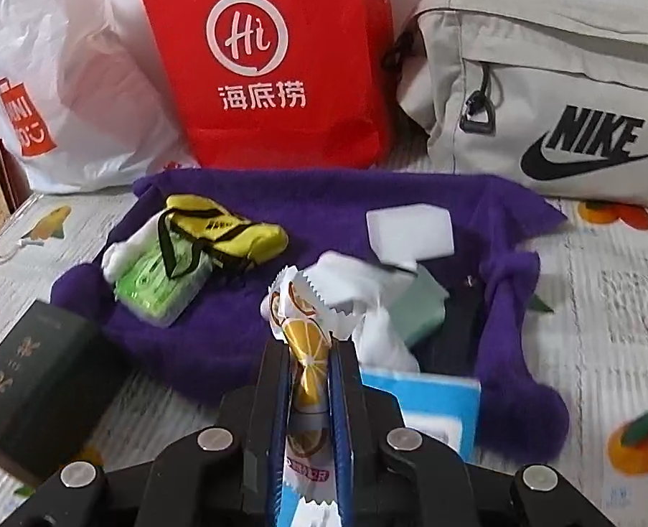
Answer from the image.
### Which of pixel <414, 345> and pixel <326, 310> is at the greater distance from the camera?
pixel <414, 345>

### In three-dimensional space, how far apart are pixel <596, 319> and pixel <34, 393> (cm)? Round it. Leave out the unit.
39

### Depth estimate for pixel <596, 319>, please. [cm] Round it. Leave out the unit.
28

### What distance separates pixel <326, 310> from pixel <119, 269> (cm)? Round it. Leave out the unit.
26

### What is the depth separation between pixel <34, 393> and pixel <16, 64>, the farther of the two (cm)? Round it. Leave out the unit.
13

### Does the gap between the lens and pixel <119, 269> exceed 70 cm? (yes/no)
No.

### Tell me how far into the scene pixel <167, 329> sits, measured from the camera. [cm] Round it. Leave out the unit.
32

